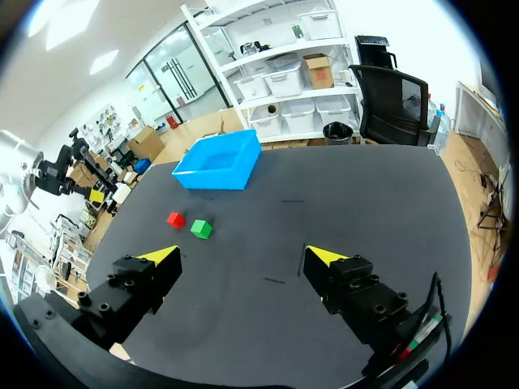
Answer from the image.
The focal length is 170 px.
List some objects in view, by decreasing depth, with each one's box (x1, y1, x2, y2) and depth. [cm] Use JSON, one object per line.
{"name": "cardboard box", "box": [127, 126, 165, 161], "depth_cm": 294.1}
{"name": "blue plastic bin", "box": [134, 158, 151, 174], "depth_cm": 276.9}
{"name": "white plastic storage box", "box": [250, 105, 282, 138], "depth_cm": 153.1}
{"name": "white plastic storage box", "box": [281, 98, 315, 133], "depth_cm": 134.1}
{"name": "white plastic storage box", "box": [315, 95, 353, 126], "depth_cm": 131.6}
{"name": "white plastic storage box", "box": [234, 73, 271, 100], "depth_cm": 129.9}
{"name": "black trash can", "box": [323, 122, 354, 145], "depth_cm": 124.8}
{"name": "white metal shelf", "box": [239, 86, 358, 109], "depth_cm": 113.3}
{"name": "white plastic storage box", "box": [261, 61, 304, 97], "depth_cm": 107.9}
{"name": "cardboard box", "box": [303, 53, 334, 89], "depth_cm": 92.4}
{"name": "blue plastic bin", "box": [172, 130, 261, 190], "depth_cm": 53.2}
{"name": "red cube", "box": [167, 212, 186, 229], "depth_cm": 40.0}
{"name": "green cube", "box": [191, 220, 212, 239], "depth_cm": 34.2}

